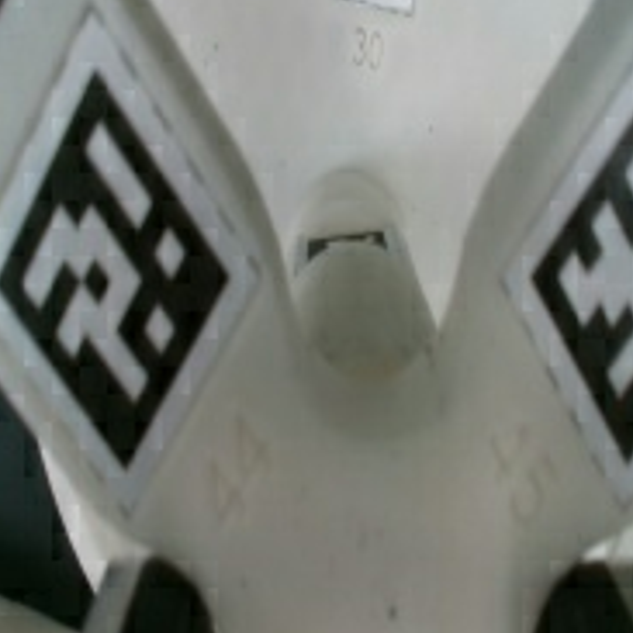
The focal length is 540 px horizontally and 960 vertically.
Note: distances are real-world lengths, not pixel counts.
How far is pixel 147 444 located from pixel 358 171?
115 millimetres

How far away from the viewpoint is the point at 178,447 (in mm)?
68

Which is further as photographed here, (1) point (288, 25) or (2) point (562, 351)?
(1) point (288, 25)

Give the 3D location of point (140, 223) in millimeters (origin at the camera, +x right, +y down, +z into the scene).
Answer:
(-20, -6, 62)

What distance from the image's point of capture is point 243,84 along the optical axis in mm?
161

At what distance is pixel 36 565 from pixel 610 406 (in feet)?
0.67

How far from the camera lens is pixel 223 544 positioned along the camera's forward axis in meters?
0.07

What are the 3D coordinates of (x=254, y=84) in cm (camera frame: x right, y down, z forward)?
(-1.8, -3.8, 16.1)

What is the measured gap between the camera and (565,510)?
0.07 meters

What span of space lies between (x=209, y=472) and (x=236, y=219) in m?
0.02

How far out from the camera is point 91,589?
208 millimetres

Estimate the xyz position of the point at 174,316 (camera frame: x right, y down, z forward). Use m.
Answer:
(-0.017, 0.000, 0.064)

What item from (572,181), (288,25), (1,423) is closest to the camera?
(572,181)

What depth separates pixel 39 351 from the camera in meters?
0.07

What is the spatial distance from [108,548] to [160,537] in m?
0.13

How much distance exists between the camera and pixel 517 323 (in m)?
0.06

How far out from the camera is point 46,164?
61 mm

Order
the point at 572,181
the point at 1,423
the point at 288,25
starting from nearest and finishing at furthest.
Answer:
the point at 572,181
the point at 288,25
the point at 1,423

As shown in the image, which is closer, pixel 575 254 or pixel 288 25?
pixel 575 254

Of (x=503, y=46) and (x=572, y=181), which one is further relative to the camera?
(x=503, y=46)

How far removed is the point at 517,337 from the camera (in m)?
0.06
